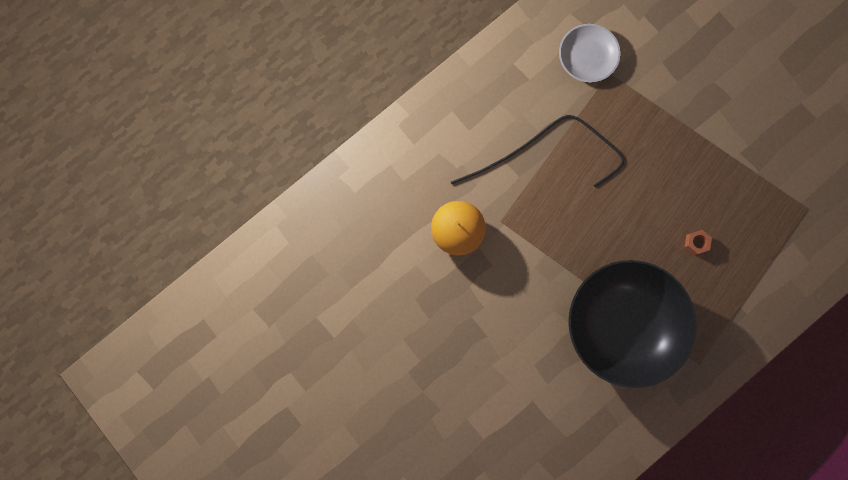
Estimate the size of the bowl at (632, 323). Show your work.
True size ~ 17.7 cm
Edge pixels: (575, 295), (690, 352)
Apparent size = sqrt((690 - 575)**2 + (352 - 295)**2) = 128 px
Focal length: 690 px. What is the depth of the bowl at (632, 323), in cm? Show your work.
Distance from the camera = focal length * true size / apparent size = 690 * 17.7 / 128 = 95.4 cm
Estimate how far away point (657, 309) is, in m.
1.022
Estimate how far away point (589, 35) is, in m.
1.081
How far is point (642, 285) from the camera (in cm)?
102.2
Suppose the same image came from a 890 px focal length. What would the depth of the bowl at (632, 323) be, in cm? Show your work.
Distance from the camera = focal length * true size / apparent size = 890 * 17.7 / 128 = 123.1 cm
